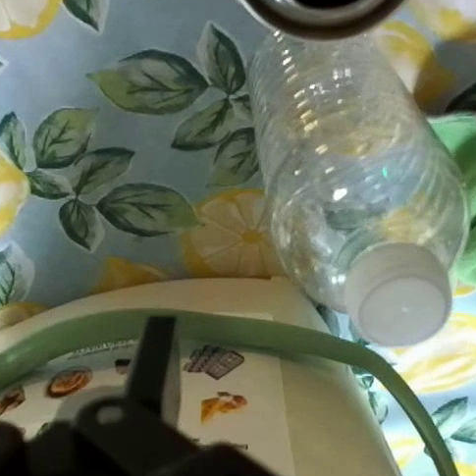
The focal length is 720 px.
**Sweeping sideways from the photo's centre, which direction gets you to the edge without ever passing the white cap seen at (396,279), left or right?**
left

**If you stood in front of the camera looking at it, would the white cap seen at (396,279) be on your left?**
yes

